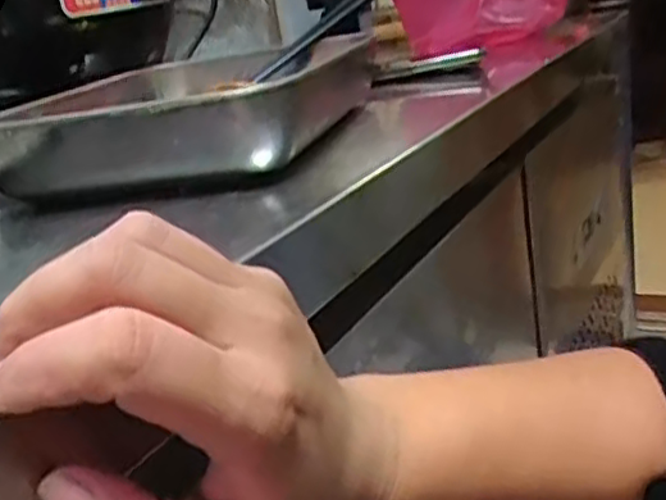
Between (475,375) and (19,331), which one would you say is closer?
(19,331)

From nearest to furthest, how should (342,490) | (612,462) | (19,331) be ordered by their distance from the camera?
(19,331), (342,490), (612,462)

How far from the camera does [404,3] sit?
0.95 meters

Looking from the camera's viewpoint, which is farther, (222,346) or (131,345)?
(222,346)

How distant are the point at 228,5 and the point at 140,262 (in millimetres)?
751

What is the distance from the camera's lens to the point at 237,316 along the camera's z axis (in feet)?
0.70

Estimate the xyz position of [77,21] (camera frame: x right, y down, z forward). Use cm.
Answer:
(-22.3, -20.0, 67.6)

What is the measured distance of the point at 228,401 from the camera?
19.2 cm

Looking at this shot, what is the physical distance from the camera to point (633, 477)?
0.936 ft

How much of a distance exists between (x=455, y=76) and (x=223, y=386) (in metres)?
0.52

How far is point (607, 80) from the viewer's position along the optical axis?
42.41 inches

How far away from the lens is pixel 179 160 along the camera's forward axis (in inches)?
14.99

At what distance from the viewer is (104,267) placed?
194 millimetres

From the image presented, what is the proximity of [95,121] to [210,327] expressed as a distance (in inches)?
8.13

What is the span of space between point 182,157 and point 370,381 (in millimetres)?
155

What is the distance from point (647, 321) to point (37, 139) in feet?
6.52

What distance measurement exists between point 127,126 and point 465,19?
58.0 centimetres

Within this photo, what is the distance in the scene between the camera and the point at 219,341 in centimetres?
20.5

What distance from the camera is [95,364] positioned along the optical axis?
178mm

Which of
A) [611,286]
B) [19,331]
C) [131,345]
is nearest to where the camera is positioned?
[131,345]

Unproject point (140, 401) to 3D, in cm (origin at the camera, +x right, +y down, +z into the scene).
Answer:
(-4.6, 3.6, 18.3)

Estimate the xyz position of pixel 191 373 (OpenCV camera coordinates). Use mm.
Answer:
(-34, 30, 188)

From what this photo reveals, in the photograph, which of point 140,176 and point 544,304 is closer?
point 140,176
